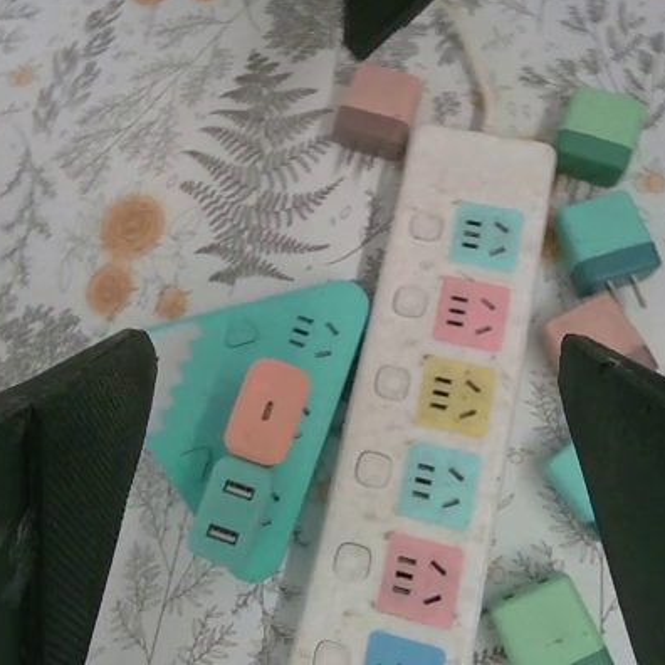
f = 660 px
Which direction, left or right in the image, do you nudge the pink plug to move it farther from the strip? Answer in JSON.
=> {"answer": "left"}
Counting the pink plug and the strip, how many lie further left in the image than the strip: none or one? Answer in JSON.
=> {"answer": "one"}
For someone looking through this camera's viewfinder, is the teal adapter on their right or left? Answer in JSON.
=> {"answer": "left"}
